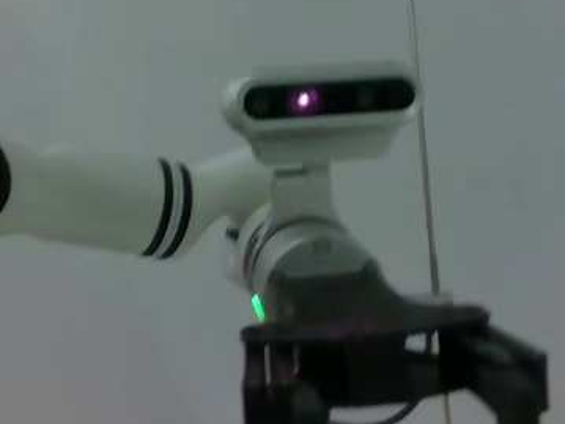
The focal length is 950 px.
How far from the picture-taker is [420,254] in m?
0.814

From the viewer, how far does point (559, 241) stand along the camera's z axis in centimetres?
80.8

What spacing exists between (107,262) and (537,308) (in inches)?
14.49

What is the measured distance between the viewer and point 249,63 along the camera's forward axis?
804 mm

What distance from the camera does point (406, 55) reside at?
79.8 cm

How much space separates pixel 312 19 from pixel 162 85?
0.139 meters

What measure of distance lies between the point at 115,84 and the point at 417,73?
0.844ft

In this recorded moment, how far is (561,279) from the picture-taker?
811mm

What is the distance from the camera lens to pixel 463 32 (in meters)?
0.794

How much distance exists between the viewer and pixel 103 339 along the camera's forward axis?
2.751ft

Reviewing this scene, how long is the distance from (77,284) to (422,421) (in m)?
0.319

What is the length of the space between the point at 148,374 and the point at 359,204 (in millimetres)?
236

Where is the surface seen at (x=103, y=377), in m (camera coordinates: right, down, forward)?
(-0.157, 0.144, 0.841)

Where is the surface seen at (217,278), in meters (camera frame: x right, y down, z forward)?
(-0.056, 0.057, 0.827)

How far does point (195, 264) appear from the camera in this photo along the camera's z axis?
2.713ft

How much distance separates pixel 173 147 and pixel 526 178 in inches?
11.76

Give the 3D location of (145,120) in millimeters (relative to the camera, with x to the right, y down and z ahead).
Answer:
(-118, -78, 812)

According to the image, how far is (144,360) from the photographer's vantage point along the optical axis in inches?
33.00
